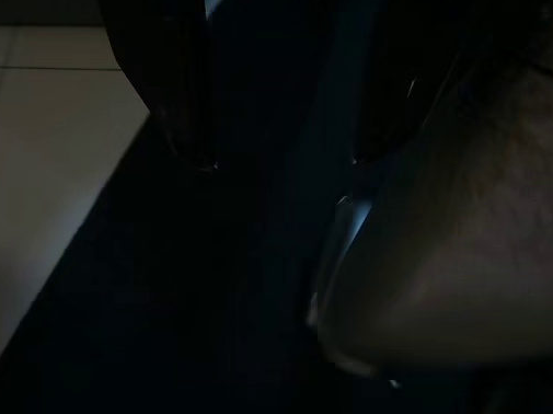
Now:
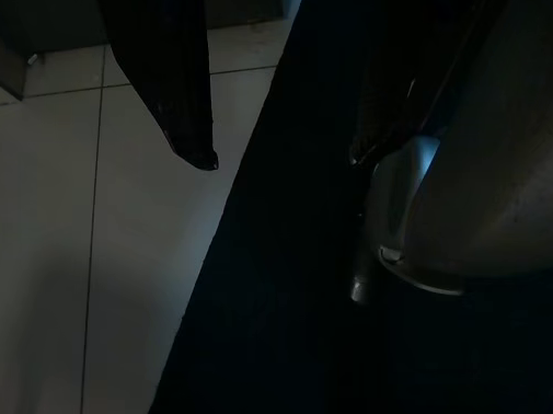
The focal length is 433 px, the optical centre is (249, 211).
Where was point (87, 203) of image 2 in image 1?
out of view
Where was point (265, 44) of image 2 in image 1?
hidden
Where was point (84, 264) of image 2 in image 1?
out of view
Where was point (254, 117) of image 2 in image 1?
[144, 116]
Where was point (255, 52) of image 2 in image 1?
hidden
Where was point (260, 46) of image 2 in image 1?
hidden
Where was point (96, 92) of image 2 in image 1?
out of view
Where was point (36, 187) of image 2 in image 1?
out of view
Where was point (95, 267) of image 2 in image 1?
out of view
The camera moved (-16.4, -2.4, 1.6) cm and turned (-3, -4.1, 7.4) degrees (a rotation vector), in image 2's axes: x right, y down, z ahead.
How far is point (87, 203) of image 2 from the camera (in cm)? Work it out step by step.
Match in image 1: out of view, so can't triangulate
Depth ≈ 76.9 cm
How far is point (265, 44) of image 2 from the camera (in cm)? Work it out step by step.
Match in image 1: hidden, so can't triangulate
Depth ≈ 79.9 cm
